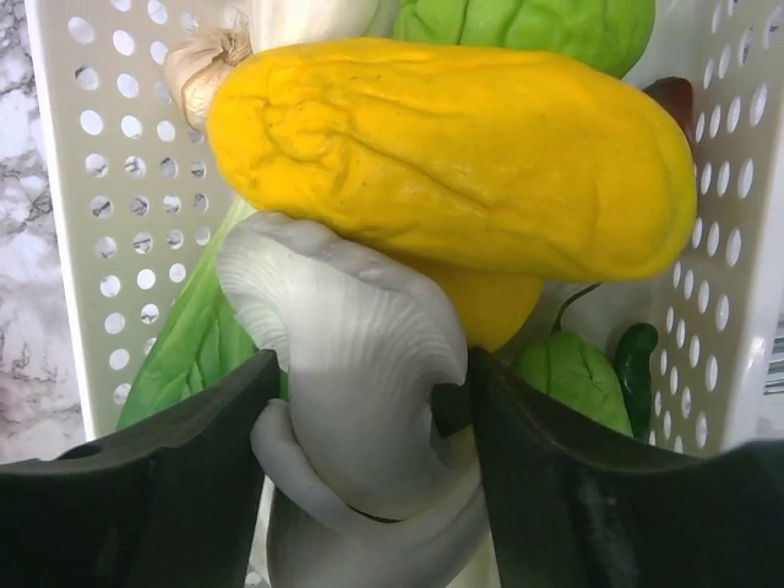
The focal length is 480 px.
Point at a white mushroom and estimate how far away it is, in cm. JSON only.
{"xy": [363, 331], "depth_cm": 9.9}
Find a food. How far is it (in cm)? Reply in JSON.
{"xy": [472, 158], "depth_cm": 9.1}
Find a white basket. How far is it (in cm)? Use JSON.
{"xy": [135, 229], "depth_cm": 18.7}
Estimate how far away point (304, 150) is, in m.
0.098
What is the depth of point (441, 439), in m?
0.121
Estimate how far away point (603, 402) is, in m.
0.149
